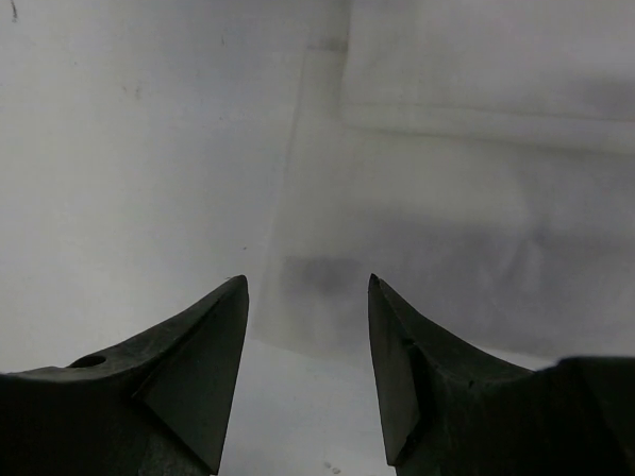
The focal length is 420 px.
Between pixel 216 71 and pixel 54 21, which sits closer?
pixel 216 71

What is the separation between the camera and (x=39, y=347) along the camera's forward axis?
28.3cm

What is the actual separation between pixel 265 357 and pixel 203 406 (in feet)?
0.393

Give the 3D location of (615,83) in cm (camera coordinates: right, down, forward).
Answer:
(9.2, -4.8, 12.6)

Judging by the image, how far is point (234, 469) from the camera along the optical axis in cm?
24.9

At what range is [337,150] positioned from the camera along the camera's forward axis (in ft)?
0.546

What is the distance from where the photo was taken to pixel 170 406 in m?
0.076

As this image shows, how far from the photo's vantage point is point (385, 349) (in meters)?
0.106

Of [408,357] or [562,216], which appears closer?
[408,357]

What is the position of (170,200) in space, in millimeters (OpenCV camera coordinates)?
(-72, -18, 204)

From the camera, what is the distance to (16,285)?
27.0 centimetres

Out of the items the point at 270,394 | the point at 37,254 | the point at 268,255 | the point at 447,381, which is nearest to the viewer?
the point at 447,381

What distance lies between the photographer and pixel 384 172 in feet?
0.532

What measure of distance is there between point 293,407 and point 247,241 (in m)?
0.092

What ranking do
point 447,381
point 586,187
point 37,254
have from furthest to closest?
point 37,254
point 586,187
point 447,381

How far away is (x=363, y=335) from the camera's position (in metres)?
0.189

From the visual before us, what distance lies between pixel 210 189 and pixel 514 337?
14.5cm

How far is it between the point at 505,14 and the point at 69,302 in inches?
10.65

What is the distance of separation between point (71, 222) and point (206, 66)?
12.6 centimetres

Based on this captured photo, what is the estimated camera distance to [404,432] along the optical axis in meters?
0.080

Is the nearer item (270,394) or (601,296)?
(601,296)

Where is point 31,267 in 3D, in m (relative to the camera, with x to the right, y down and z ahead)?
(-0.178, 0.018, 0.259)

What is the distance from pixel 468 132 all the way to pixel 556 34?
0.039 meters
